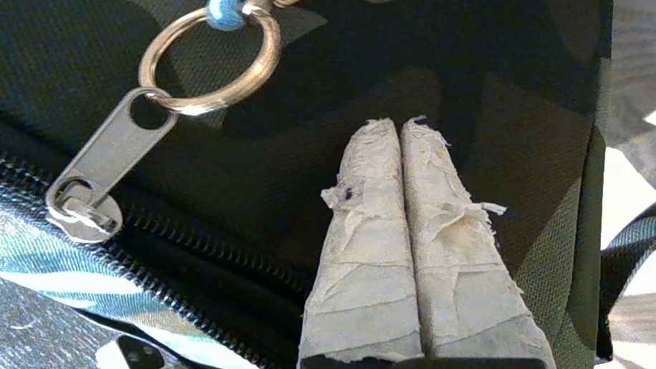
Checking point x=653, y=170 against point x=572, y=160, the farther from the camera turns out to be point x=653, y=170.
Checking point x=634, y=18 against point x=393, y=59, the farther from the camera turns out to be point x=634, y=18.
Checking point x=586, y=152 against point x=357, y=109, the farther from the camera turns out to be point x=586, y=152.
